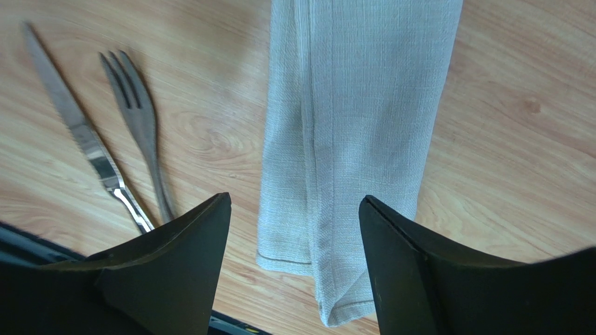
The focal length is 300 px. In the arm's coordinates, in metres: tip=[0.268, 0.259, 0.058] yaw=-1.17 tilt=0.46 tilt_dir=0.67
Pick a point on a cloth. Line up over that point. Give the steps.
Cloth: at (361, 56)
Going straight down, the gripper lands at: (300, 173)
Error right in the picture ≈ 0.030 m
Error up in the picture ≈ 0.066 m
Picture right, in the arm's axes = (cos(yaw), sin(yaw)) = (cos(-1.17), sin(-1.17)) = (0.390, -0.921)
Picture up, in the arm's axes = (-sin(yaw), cos(yaw)) = (0.921, 0.390)
Move = error right × picture right + error up × picture up = 0.030 × (0.390, -0.921) + 0.066 × (0.921, 0.390) = (0.072, -0.002) m
Target = tip + move = (0.268, 0.259) + (0.072, -0.002) = (0.340, 0.257) m
Length of the move = √(0.072² + (-0.002)²) = 0.072 m
Lined up already (within 0.02 m)? 0.072 ≥ 0.02, so no
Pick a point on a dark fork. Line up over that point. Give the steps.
Dark fork: at (133, 99)
Going straight down, the gripper lands at: (300, 173)
Error right in the picture ≈ -0.105 m
Error up in the picture ≈ 0.040 m
Picture right, in the arm's axes = (cos(yaw), sin(yaw)) = (cos(-1.17), sin(-1.17)) = (0.390, -0.921)
Picture up, in the arm's axes = (-sin(yaw), cos(yaw)) = (0.921, 0.390)
Move = error right × picture right + error up × picture up = -0.105 × (0.390, -0.921) + 0.040 × (0.921, 0.390) = (-0.004, 0.112) m
Target = tip + move = (0.268, 0.259) + (-0.004, 0.112) = (0.264, 0.371) m
Length of the move = √((-0.004)² + 0.112²) = 0.112 m
Lined up already (within 0.02 m)? 0.112 ≥ 0.02, so no
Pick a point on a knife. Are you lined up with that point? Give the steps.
Knife: at (77, 122)
Going straight down, the gripper lands at: (300, 173)
Error right in the picture ≈ -0.153 m
Error up in the picture ≈ 0.024 m
Picture right, in the arm's axes = (cos(yaw), sin(yaw)) = (cos(-1.17), sin(-1.17)) = (0.390, -0.921)
Picture up, in the arm's axes = (-sin(yaw), cos(yaw)) = (0.921, 0.390)
Move = error right × picture right + error up × picture up = -0.153 × (0.390, -0.921) + 0.024 × (0.921, 0.390) = (-0.038, 0.150) m
Target = tip + move = (0.268, 0.259) + (-0.038, 0.150) = (0.230, 0.409) m
Length of the move = √((-0.038)² + 0.150²) = 0.155 m
Lined up (within 0.02 m)? 0.155 ≥ 0.02, so no
